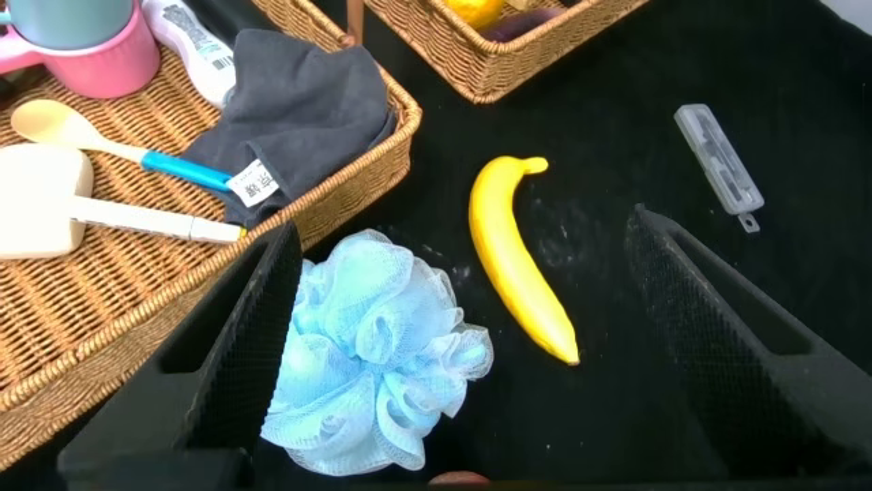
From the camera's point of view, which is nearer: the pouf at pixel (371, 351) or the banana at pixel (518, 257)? The pouf
